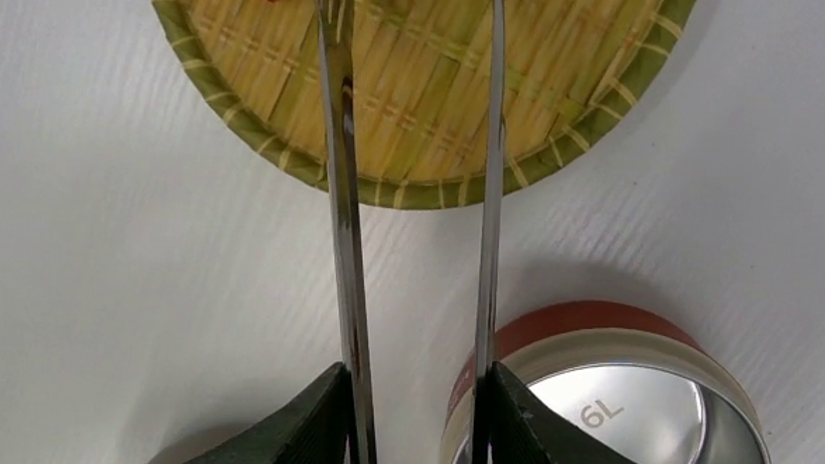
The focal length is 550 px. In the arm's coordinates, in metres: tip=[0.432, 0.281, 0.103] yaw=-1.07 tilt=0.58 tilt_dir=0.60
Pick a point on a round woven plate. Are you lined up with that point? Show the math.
Round woven plate: pixel (596, 17)
Spot straight below the gripper: (431, 286)
Error right in the picture ≈ 0.053 m
Error up in the picture ≈ 0.096 m
Picture right, in the arm's axes = (cos(yaw), sin(yaw)) = (cos(-1.07), sin(-1.07)) = (0.480, -0.877)
Picture up, in the arm's axes = (-sin(yaw), cos(yaw)) = (0.877, 0.480)
Move = error right × picture right + error up × picture up = 0.053 × (0.480, -0.877) + 0.096 × (0.877, 0.480) = (0.110, 0.000) m
Goal = tip + move = (0.432, 0.281) + (0.110, 0.000) = (0.542, 0.281) m
Distance to move = √(0.110² + 0.000²) = 0.110 m
Lined up (within 0.02 m)? 0.110 ≥ 0.02, so no
